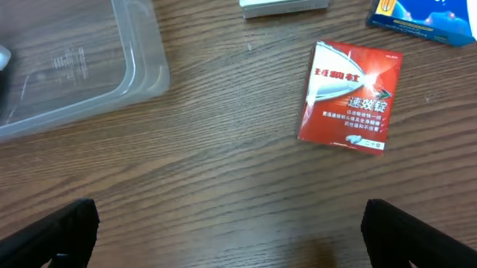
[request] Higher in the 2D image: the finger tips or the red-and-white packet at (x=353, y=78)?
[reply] The red-and-white packet at (x=353, y=78) is higher in the 2D image.
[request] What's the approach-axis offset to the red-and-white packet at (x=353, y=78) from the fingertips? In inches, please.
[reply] The approach depth from the fingertips to the red-and-white packet at (x=353, y=78) is about 6.1 inches.
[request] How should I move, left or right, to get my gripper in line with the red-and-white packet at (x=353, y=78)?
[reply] To reach the red-and-white packet at (x=353, y=78), the hand has to go right.
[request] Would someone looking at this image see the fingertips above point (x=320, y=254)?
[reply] Yes.
